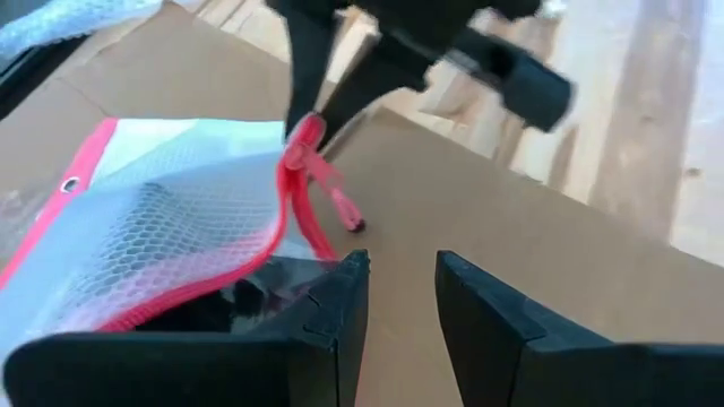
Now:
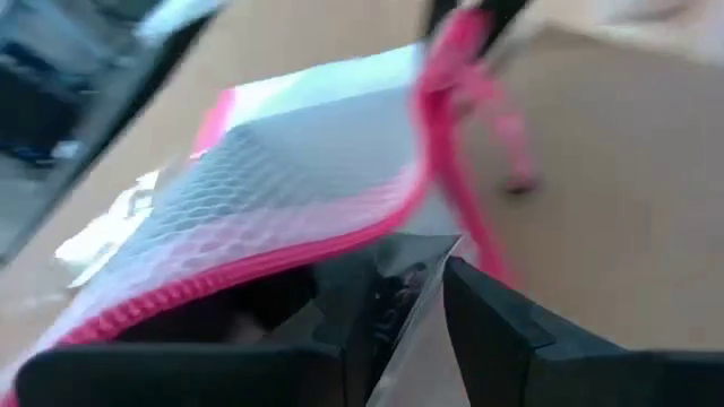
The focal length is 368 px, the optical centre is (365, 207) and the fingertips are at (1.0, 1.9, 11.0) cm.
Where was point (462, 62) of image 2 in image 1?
[309, 152]
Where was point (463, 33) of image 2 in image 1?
[308, 134]
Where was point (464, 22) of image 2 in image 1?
[309, 126]
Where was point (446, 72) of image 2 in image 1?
[298, 159]
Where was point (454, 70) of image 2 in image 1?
[303, 158]
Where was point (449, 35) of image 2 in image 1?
[300, 134]
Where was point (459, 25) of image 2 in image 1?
[306, 128]
